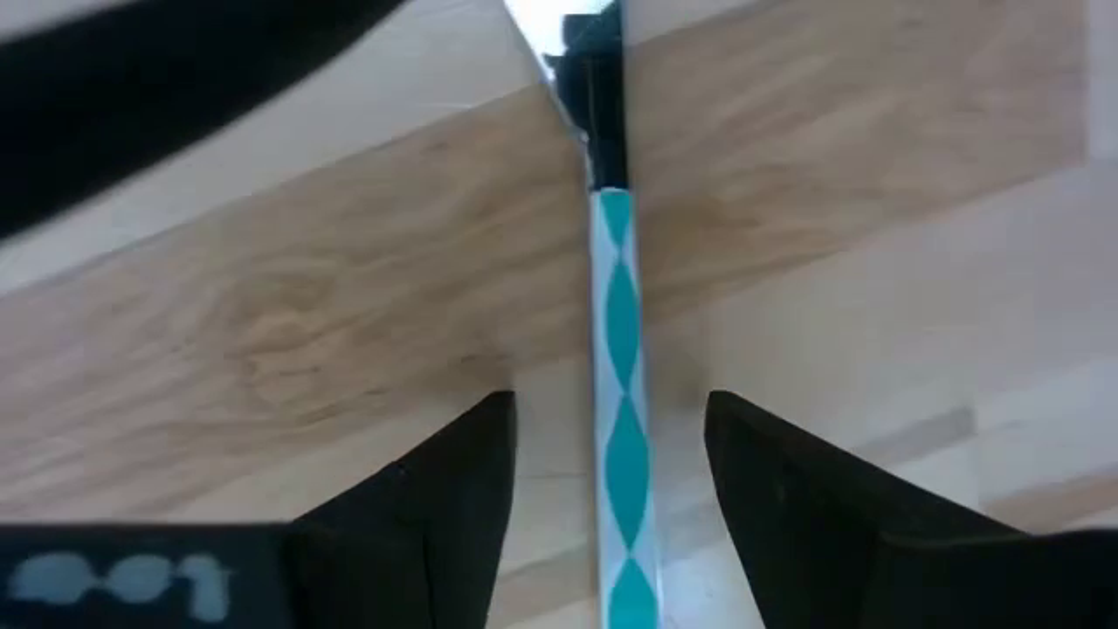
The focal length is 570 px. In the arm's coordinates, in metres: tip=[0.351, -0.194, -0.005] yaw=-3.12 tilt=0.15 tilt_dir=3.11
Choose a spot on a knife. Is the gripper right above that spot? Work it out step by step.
Knife: at (568, 27)
Where the gripper would land: (615, 419)
Error right in the picture ≈ -0.009 m
Error up in the picture ≈ 0.069 m
Picture right, in the arm's axes = (cos(yaw), sin(yaw)) = (cos(-3.12), sin(-3.12)) = (-1.000, -0.022)
Picture up, in the arm's axes = (-sin(yaw), cos(yaw)) = (0.022, -1.000)
Move = error right * picture right + error up * picture up = -0.009 * (-1.000, -0.022) + 0.069 * (0.022, -1.000) = (0.011, -0.069) m
Goal = tip + move = (0.351, -0.194) + (0.011, -0.069) = (0.362, -0.263) m
Distance to move = sqrt(0.011^2 + (-0.069)^2) = 0.070 m
Lined up (within 0.02 m)? 0.070 >= 0.02, so no
